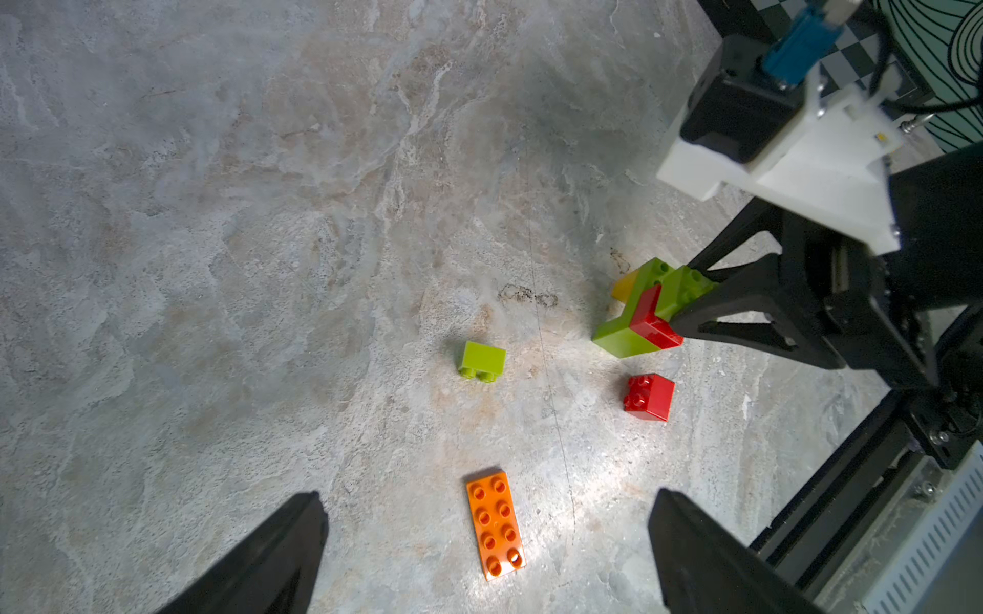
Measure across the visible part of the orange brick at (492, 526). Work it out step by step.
Physical size ≈ 3.1 cm
Opposite edges: (475, 530), (516, 521)
Apparent size = √((516 - 475)² + (530 - 521)²) = 42 px
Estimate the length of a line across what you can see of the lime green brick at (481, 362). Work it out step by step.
Physical size ≈ 3.2 cm
Opposite edges: (462, 357), (503, 368)
Apparent size = √((503 - 462)² + (368 - 357)²) = 42 px
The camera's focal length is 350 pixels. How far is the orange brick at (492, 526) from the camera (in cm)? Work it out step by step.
Distance from the camera = focal length · physical size / apparent size = 350 · 3.1 / 42 = 25.8 cm
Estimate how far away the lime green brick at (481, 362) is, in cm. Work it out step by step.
Distance from the camera = focal length · physical size / apparent size = 350 · 3.2 / 42 = 26.7 cm
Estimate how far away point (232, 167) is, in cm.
28.5
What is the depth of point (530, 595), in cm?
26.1
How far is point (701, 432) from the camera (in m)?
0.314
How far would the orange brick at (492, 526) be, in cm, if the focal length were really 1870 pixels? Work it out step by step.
Distance from the camera = focal length · physical size / apparent size = 1870 · 3.1 / 42 = 138.0 cm
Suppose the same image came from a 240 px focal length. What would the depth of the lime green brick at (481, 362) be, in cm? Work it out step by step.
Distance from the camera = focal length · physical size / apparent size = 240 · 3.2 / 42 = 18.3 cm
